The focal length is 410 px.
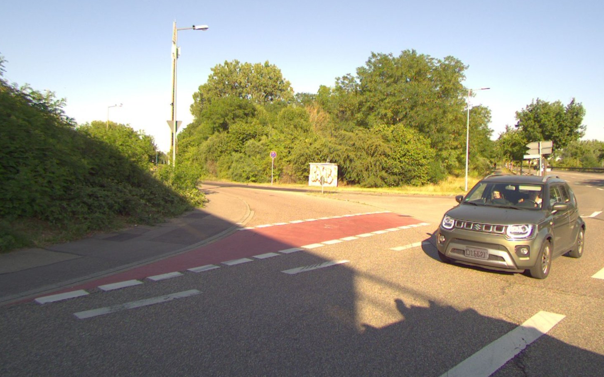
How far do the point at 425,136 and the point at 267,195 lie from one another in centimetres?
2539

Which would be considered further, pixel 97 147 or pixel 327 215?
pixel 327 215

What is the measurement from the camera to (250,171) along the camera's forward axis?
134 ft

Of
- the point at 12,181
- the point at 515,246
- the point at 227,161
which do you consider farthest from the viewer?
the point at 227,161

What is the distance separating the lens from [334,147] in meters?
36.5

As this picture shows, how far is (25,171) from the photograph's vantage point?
319 inches

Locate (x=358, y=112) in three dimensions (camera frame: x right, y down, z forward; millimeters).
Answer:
(6945, -9116, 51005)

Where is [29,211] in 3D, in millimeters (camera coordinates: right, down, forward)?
(-5380, 434, 7939)

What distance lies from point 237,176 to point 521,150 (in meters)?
31.9

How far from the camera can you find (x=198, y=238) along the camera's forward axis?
9239mm

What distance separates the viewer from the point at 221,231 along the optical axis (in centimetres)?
1023

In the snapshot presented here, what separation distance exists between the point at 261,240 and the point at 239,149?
3732cm

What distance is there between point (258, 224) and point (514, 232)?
22.2 ft

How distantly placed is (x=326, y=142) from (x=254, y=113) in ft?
53.5

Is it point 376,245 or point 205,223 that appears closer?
point 376,245

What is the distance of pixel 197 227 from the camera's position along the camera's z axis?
10.5 meters

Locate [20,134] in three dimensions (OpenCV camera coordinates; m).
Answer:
(-6.28, -1.15, 8.91)

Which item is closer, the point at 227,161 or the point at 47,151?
the point at 47,151

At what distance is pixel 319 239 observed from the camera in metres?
9.25

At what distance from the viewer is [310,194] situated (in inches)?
949

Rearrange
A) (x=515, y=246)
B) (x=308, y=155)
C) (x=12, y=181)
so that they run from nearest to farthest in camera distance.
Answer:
(x=515, y=246) → (x=12, y=181) → (x=308, y=155)

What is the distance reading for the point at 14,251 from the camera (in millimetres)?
6891

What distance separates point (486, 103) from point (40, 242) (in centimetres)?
5017
